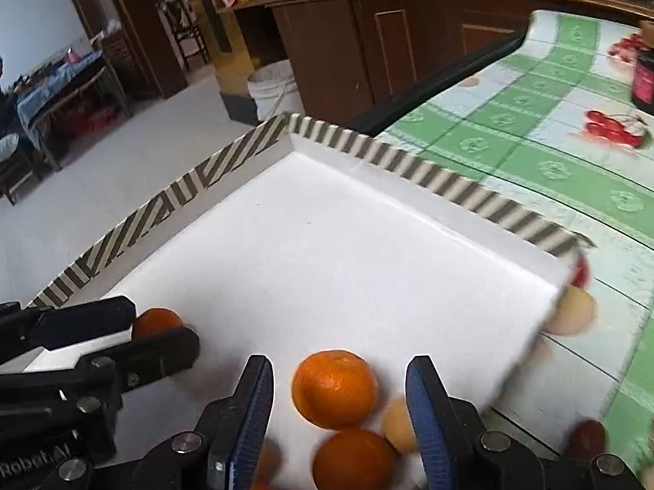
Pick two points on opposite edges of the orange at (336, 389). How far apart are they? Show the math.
Physical size: about 3.6 cm
Edge pixels: (291, 396), (379, 384)
Size in the image = sqrt((379 - 291)^2 + (396 - 384)^2) = 89 px
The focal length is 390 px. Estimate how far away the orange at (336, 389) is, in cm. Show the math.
Distance from the camera = focal length * physical size / size in the image = 390 * 3.6 / 89 = 15.8 cm
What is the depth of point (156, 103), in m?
3.181
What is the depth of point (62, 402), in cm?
8.4
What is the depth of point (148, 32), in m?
2.788
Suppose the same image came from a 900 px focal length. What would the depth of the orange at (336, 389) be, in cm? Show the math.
Distance from the camera = focal length * physical size / size in the image = 900 * 3.6 / 89 = 36.4 cm
